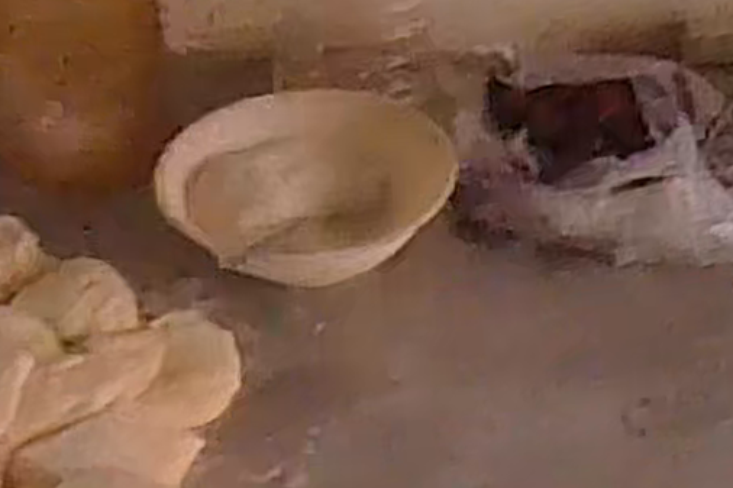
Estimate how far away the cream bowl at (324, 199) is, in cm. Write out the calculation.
Edge pixels: (153, 186), (455, 186)
True span ~ 17.9 cm
Span in the image = 455 - 153 = 302 px
Focal length ~ 1110 px
Depth = focal length * true span / span in the image = 1110 * 17.9 / 302 = 65.8 cm
